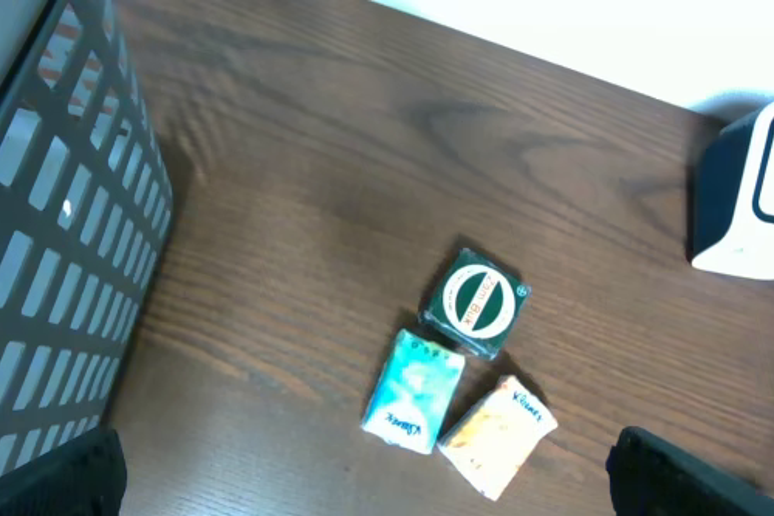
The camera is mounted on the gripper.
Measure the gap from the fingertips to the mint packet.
about 26.5 cm

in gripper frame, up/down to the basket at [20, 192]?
up: 2.5 cm

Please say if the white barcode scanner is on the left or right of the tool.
right

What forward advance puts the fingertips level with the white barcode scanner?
about 29.9 cm

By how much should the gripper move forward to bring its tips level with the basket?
about 9.0 cm

